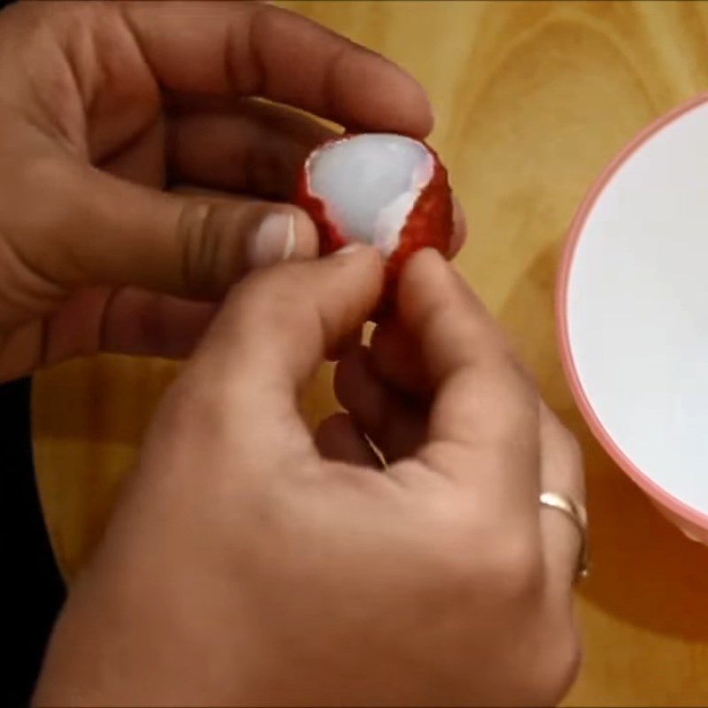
**Question:** Checking: how far is the lychee peel from my camera right now (cm)?
**Answer:** 37.7 cm.

**Question:** what is distance of the gold ring to the camera
Answer in cm.
**Answer:** 36.4 cm.

**Question:** How far into the scene is the red lychee skin, counting from the camera (cm)?
**Answer:** 37.8 cm.

